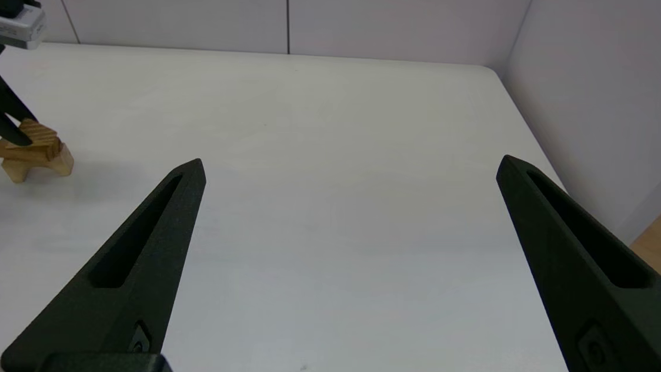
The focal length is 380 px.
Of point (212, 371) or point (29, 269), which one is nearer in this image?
point (212, 371)

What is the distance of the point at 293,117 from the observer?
0.522 m

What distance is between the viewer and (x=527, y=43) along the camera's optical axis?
57.8 cm

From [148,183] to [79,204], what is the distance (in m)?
0.069

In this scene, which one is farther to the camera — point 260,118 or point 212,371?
point 260,118

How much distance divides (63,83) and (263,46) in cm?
31.8

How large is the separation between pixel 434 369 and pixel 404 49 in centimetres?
50.4

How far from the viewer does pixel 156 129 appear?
0.487m

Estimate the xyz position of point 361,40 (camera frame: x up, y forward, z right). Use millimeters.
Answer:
(237, 620, 51)

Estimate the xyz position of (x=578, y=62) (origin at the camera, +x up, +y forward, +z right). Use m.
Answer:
(0.146, 0.458, 0.293)

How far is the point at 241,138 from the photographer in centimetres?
48.1

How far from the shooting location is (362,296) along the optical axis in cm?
31.9

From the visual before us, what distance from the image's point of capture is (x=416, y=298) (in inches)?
12.61

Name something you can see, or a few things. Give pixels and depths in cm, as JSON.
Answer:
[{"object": "striped light-wood block", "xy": [43, 139], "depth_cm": 37.8}, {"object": "plain white counter", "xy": [314, 148], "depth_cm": 47.1}]

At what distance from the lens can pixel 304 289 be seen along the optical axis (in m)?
0.321

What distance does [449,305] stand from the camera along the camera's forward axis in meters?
0.317

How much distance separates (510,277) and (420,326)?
0.332ft

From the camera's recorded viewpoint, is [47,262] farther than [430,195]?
No
